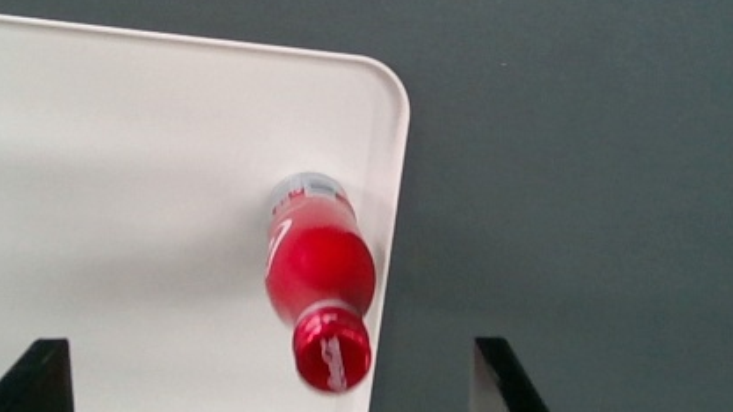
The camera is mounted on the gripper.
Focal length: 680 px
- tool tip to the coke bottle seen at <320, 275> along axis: 12 cm
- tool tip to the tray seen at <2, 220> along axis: 25 cm
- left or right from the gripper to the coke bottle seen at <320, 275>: right
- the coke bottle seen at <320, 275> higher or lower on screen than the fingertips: higher
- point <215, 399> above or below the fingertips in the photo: below
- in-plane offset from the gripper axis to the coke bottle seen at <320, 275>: 1 cm to the right and 3 cm down
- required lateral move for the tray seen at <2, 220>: left
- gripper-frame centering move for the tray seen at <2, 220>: 18 cm to the left and 4 cm down
